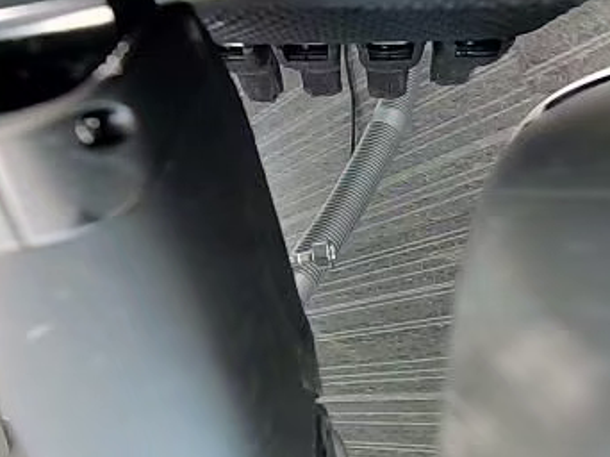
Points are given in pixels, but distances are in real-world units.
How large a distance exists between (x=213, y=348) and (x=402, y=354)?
2.649 ft

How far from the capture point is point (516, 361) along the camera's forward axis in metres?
0.181

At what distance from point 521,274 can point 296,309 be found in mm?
124

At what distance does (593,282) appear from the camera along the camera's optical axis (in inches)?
6.18

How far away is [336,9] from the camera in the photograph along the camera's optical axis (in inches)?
2.77

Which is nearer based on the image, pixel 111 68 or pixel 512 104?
pixel 111 68

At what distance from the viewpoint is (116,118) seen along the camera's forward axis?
50mm

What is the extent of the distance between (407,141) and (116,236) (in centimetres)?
72.2

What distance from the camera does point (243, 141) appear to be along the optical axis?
65 millimetres

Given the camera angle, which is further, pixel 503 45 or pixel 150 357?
pixel 503 45

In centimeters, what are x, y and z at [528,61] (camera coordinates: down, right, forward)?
(-19.4, 26.1, 59.9)

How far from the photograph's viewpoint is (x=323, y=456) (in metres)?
0.082

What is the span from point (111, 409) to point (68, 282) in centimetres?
1.6

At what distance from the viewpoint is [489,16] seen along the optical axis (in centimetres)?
7.3

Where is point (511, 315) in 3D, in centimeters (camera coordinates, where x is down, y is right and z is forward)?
(2.9, 6.7, 17.3)

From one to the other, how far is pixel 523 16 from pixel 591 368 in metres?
0.165

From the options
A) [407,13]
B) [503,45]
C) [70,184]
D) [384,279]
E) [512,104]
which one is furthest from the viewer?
[384,279]

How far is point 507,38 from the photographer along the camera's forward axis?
0.090 meters

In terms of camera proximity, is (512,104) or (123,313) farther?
(512,104)

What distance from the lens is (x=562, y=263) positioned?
166 millimetres

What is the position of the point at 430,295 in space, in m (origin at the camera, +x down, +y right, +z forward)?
(0.097, 0.181, 0.768)

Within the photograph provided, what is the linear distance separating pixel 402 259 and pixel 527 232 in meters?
0.620

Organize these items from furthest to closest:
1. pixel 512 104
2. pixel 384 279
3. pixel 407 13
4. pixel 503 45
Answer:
pixel 384 279 → pixel 512 104 → pixel 503 45 → pixel 407 13
